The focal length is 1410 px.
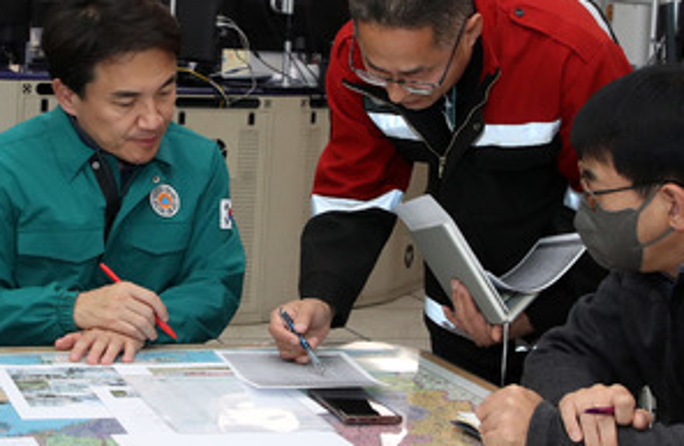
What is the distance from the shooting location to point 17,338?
218 cm

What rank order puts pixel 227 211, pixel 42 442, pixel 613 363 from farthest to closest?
pixel 227 211 → pixel 613 363 → pixel 42 442

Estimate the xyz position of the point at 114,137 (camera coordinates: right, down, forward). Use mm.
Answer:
(-368, -138, 2249)

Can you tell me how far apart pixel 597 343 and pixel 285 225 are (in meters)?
3.76

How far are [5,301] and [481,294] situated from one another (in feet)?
2.40

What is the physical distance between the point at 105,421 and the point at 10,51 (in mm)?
4345

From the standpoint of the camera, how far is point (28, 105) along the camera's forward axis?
17.0ft

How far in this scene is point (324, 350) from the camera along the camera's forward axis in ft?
7.44

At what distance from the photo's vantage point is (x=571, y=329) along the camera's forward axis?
6.60ft

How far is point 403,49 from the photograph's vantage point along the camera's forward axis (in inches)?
84.0

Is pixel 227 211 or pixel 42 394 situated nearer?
pixel 42 394

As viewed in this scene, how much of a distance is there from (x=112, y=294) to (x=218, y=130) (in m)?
3.39

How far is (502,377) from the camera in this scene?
2371 mm

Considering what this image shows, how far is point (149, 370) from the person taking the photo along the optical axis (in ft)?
6.64

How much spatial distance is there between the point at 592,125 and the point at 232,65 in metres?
5.05

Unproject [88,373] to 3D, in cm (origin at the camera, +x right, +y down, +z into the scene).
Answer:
(-36, 21, 198)

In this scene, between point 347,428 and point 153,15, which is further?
point 153,15

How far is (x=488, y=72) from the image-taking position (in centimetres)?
234

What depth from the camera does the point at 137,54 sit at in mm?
2221

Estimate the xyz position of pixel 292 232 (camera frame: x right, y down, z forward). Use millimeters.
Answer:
(-203, 37, 5713)

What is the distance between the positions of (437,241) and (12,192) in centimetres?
70

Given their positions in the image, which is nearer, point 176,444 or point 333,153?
point 176,444

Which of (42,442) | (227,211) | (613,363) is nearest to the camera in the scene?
(42,442)
